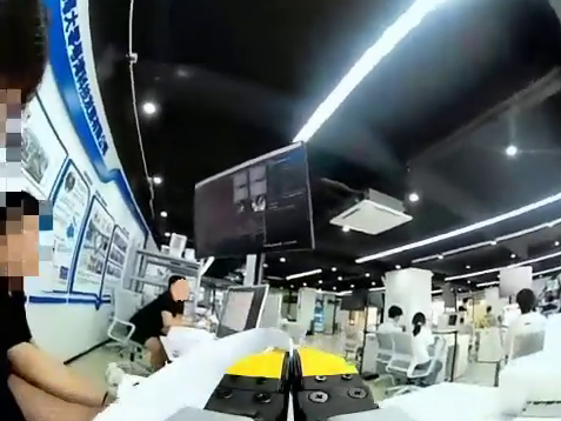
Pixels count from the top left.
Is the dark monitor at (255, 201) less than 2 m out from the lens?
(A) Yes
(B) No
A
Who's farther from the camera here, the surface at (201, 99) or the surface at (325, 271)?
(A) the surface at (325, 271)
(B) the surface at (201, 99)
A
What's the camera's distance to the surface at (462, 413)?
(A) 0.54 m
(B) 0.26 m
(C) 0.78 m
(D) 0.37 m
D
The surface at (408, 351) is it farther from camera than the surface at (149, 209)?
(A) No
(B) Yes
A
